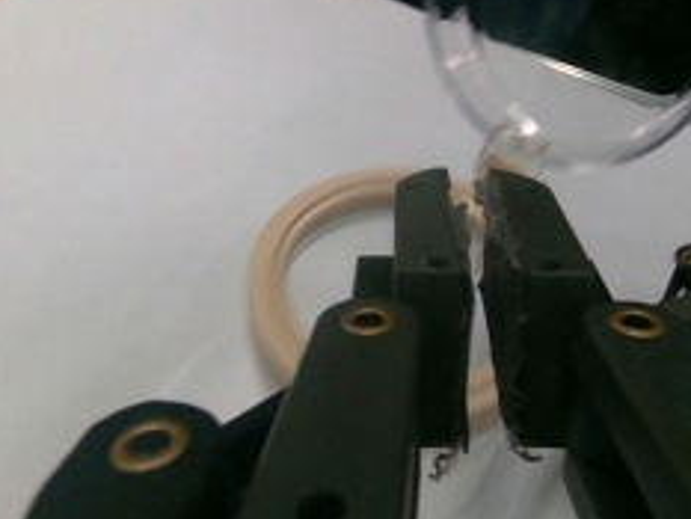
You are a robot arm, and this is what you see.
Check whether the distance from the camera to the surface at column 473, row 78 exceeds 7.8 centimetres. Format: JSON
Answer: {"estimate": true}
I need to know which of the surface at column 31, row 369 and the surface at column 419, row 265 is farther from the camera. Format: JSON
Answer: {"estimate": "surface at column 31, row 369"}
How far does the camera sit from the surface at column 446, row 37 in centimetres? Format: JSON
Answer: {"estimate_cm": 17}
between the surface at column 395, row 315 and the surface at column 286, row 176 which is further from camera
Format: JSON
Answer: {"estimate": "surface at column 286, row 176"}
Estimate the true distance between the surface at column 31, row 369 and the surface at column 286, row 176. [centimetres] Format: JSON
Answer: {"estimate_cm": 14}
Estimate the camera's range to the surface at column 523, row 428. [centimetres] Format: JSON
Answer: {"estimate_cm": 9}
